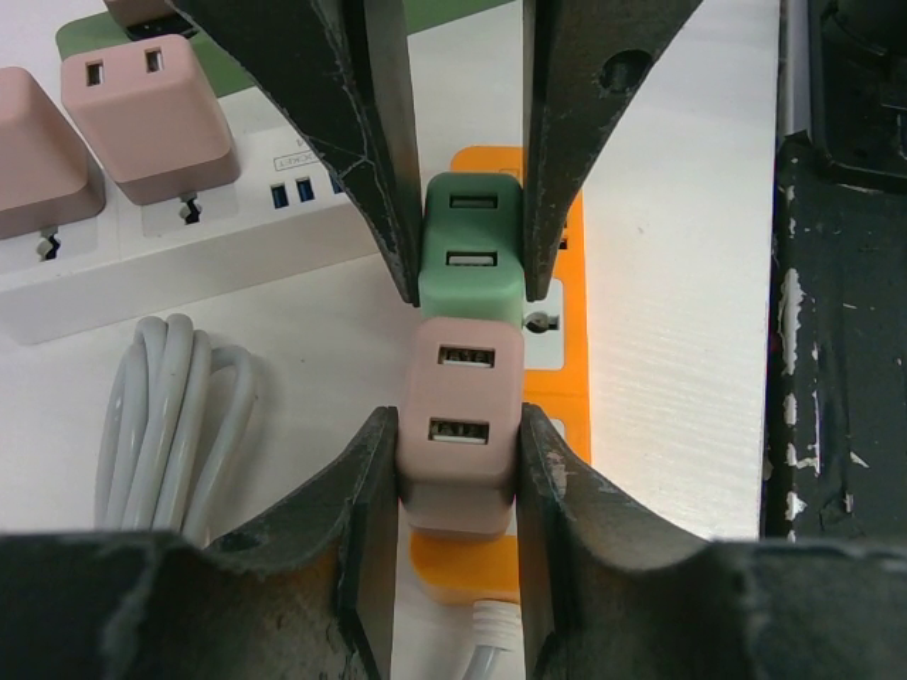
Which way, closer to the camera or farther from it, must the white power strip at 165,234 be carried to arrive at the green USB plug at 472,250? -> closer
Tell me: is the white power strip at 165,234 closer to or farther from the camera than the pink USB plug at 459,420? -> farther
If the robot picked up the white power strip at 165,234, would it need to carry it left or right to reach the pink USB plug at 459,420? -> right
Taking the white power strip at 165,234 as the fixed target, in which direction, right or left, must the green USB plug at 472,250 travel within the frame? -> left
